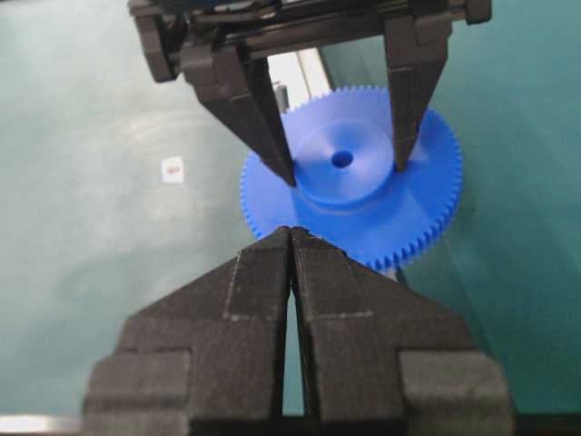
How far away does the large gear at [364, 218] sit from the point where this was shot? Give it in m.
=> Approximately 0.273m.
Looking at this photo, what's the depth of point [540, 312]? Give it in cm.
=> 35.5cm or so.
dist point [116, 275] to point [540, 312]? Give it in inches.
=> My estimate is 11.1in.
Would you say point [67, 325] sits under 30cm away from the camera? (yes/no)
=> No.
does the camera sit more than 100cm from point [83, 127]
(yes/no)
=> No.
